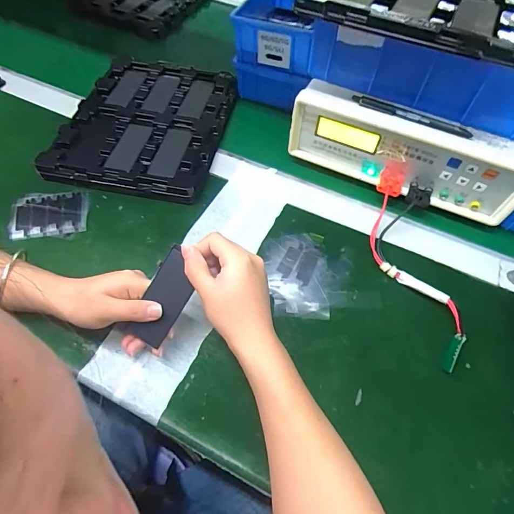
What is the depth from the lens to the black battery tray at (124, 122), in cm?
52.1
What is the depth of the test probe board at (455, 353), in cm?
33.9
